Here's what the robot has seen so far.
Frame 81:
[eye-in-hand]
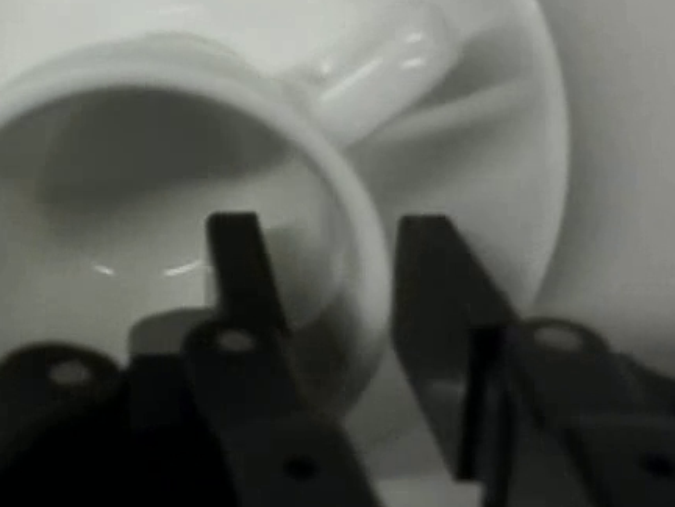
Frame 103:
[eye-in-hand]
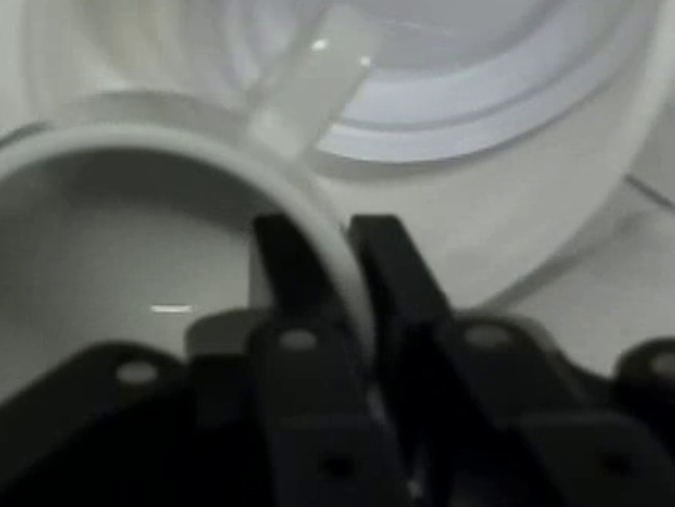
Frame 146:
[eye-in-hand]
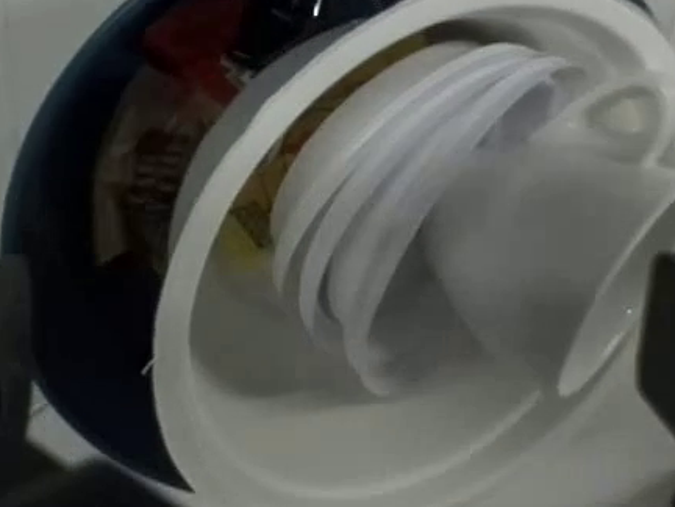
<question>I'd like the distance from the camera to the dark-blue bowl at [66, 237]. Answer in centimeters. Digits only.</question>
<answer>28.6</answer>
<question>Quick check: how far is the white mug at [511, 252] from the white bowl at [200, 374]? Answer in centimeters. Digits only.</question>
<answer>8.0</answer>
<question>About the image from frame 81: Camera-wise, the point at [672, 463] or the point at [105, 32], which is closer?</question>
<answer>point at [672, 463]</answer>
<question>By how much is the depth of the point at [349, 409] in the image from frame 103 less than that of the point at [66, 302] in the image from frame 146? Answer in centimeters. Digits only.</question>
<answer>17.6</answer>
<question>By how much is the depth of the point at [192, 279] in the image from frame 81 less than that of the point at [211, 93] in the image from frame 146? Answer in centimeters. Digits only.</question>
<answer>7.1</answer>
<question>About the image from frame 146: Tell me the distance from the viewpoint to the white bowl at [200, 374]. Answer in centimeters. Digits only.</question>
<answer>28.6</answer>
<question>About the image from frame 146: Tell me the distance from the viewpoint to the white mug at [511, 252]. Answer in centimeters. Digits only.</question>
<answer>28.1</answer>
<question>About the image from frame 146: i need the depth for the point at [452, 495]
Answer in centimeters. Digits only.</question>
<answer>32.1</answer>
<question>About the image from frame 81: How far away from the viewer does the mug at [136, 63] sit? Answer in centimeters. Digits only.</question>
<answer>17.4</answer>
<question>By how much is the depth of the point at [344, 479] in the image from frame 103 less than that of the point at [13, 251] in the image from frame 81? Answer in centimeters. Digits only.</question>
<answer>9.8</answer>
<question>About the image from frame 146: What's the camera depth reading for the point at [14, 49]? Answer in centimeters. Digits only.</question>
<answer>29.7</answer>
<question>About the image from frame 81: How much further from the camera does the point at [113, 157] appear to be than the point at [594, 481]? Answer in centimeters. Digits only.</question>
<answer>9.3</answer>
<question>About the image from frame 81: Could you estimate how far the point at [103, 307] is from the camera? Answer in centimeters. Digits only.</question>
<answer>20.4</answer>
